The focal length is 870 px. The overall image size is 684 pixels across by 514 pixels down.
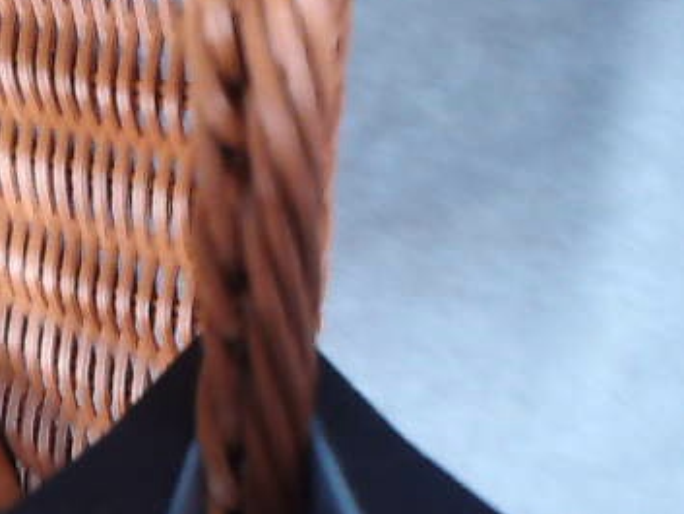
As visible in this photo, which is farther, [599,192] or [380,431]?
[599,192]

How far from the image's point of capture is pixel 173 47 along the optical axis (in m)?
0.160

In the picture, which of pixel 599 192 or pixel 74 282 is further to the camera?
pixel 599 192

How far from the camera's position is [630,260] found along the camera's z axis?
27.7 centimetres

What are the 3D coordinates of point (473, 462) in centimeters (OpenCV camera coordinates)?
(4.3, 6.8, 30.4)

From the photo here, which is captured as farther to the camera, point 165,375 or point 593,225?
point 593,225

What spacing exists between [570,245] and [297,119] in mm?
204

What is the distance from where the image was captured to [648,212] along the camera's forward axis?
0.272 meters

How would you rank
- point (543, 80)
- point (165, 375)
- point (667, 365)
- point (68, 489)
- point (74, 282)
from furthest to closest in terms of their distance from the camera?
point (667, 365)
point (543, 80)
point (74, 282)
point (165, 375)
point (68, 489)

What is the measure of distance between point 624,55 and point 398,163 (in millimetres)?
72

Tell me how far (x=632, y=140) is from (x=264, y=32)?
204 mm

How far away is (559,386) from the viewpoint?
0.292 metres

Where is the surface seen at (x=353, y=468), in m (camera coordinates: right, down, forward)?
(0.001, 0.021, 0.091)

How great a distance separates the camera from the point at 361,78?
10.49 inches

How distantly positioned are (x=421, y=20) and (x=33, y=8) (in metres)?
0.127

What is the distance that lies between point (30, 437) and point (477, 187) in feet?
0.494

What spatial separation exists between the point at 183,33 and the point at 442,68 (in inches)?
4.78

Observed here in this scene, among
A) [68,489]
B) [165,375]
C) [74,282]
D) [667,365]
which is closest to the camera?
[68,489]

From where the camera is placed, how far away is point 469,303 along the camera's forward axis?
0.286 meters

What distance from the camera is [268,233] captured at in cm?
9.1

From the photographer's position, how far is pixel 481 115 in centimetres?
26.7

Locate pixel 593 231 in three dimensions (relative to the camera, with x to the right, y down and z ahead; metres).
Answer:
(0.076, -0.008, 0.275)

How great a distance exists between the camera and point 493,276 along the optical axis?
28.3 cm
